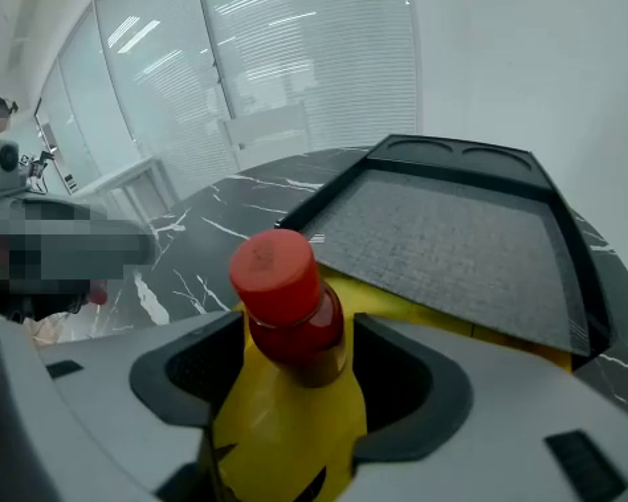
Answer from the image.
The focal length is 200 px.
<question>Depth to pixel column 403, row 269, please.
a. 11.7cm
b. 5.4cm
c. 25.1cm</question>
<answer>a. 11.7cm</answer>
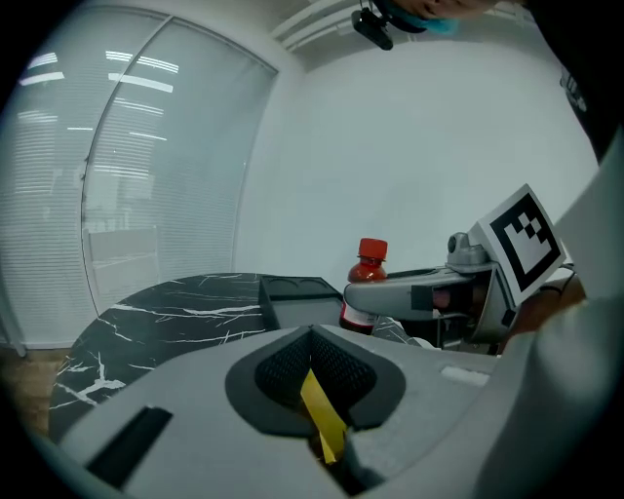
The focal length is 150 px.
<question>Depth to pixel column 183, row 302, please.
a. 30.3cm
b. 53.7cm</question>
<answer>a. 30.3cm</answer>
